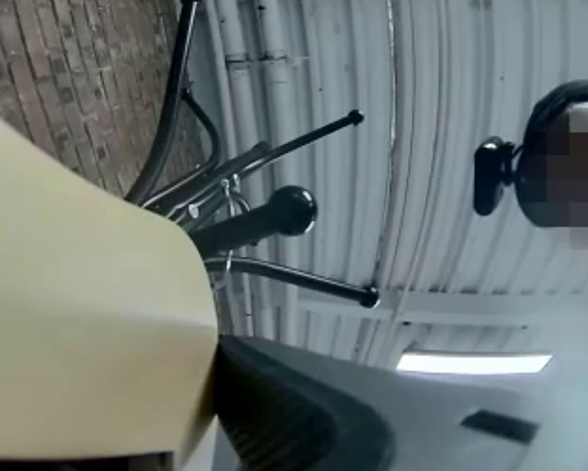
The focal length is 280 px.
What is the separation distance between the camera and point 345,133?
160.6cm

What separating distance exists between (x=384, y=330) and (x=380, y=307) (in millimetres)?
505

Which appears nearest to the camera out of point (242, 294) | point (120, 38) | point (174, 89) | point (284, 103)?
point (174, 89)

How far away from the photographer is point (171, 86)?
19.5cm

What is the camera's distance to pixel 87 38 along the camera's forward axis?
1.744 ft

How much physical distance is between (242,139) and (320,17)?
2.557 feet

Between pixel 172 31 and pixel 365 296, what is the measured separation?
127.3cm

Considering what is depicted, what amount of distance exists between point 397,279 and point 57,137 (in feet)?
6.90

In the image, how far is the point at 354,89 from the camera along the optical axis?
1475mm

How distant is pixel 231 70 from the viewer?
107.1 centimetres

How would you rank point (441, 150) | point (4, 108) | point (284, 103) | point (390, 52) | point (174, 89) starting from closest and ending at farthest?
1. point (174, 89)
2. point (4, 108)
3. point (284, 103)
4. point (390, 52)
5. point (441, 150)

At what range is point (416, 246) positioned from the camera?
1672mm

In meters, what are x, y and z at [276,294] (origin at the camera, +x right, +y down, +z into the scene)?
(-0.100, 0.378, 1.880)

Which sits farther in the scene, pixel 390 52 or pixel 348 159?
pixel 348 159

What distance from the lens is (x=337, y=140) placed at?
1.64 metres

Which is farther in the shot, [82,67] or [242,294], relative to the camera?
[242,294]

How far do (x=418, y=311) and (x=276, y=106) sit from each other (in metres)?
1.59

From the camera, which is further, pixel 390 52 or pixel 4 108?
pixel 390 52

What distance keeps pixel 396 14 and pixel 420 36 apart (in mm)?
164

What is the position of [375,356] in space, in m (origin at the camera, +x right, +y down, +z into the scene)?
(0.751, 1.058, 2.604)

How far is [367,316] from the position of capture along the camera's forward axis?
2049mm

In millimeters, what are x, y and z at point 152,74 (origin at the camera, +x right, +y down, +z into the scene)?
(-490, -601, 856)

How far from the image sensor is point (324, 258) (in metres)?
2.10
